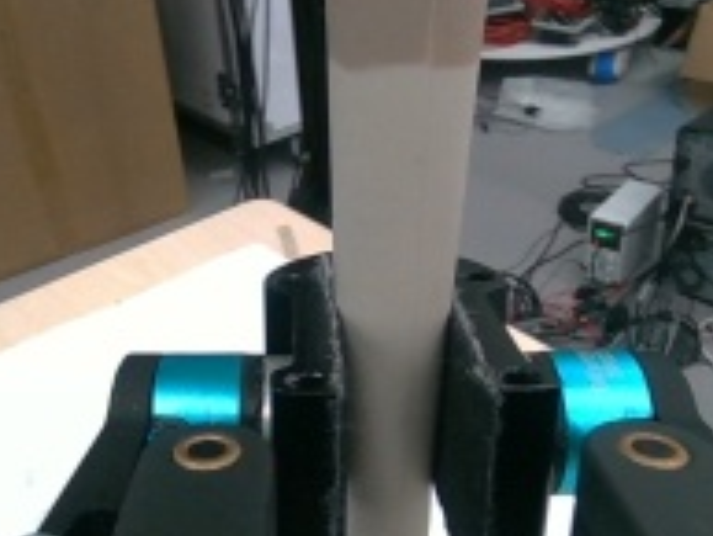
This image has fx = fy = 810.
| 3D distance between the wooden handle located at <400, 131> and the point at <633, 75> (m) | 3.004 |
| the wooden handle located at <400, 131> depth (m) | 0.081 |
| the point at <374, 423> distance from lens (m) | 0.097 |
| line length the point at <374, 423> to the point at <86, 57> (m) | 1.876 |
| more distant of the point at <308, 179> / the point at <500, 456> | point at <308, 179> |
